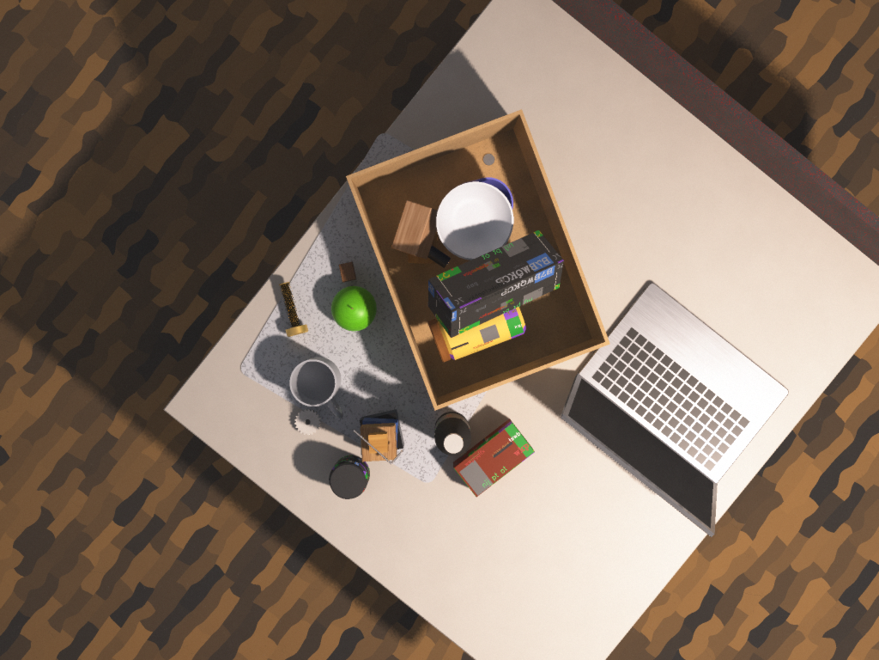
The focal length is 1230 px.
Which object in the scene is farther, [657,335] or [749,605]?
[749,605]

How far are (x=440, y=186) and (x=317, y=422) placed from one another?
461 millimetres

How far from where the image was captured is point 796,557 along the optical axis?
9.097 ft

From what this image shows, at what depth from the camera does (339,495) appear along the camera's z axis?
2048 millimetres

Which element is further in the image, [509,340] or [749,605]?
[749,605]

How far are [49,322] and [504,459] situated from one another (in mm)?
1225

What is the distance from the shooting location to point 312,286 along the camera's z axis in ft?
7.011

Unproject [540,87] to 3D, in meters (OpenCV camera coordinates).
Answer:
(0.175, -0.420, 2.132)

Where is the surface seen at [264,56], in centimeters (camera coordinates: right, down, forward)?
(-39.0, -61.0, 274.8)

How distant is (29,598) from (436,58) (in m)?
1.519

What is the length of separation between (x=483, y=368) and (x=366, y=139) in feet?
2.699

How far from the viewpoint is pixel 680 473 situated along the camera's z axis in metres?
2.064

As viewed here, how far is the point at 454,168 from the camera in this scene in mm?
2130

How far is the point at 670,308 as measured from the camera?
2128 mm

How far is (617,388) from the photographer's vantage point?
2.130 metres

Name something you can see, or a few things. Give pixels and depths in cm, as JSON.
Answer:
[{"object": "jar", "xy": [349, 477], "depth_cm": 204.8}, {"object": "bolt", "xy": [292, 312], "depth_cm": 211.1}]

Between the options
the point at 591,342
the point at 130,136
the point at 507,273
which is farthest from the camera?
the point at 130,136

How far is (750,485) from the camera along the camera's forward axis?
109.02 inches
